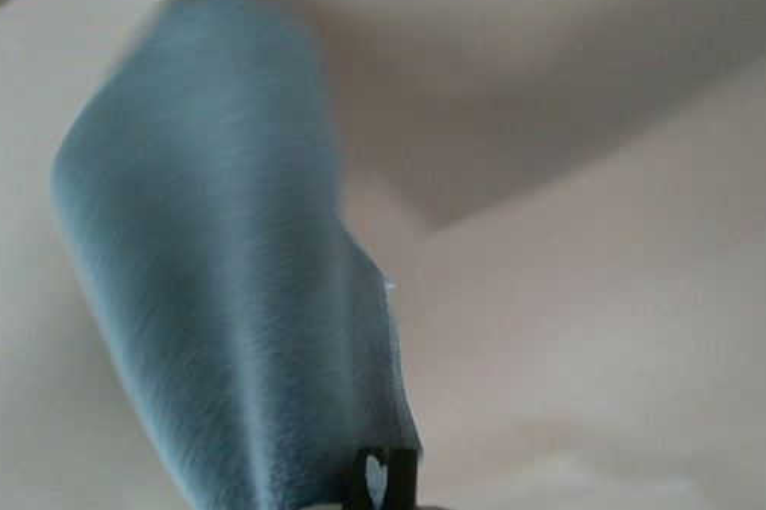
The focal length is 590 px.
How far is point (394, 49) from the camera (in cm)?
32.3
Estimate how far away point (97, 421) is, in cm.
54.2
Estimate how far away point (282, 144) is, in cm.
25.8
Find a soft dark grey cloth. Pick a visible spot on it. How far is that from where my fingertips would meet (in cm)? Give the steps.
Where the fingertips would meet: pixel (390, 483), depth ~ 16.4 cm
Soft dark grey cloth: pixel (238, 301), depth ~ 18.6 cm
Forward = object depth - fingertip depth = 18.6 - 16.4 = 2.2 cm
Right of the fingertips ~ -5.0 cm
Down from the fingertips ~ -5.0 cm
Straight-line distance = sqrt(forward**2 + right**2 + down**2) = sqrt(2.2**2 + (-5.0)**2 + (-5.0)**2) = 7.4 cm
